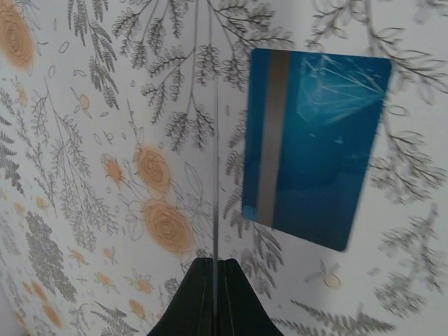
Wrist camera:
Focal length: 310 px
If this photo were flipped left to right, would the thin card at pixel [215, 134] appear to the left or right of the blue plastic card at pixel [311, 148]?
Answer:
Right.
Claim one: the blue plastic card at pixel [311, 148] sits left of the thin card at pixel [215, 134]. Claim two: the blue plastic card at pixel [311, 148] sits right of the thin card at pixel [215, 134]. Which claim is false, the second claim or the first claim?
Answer:
The first claim.
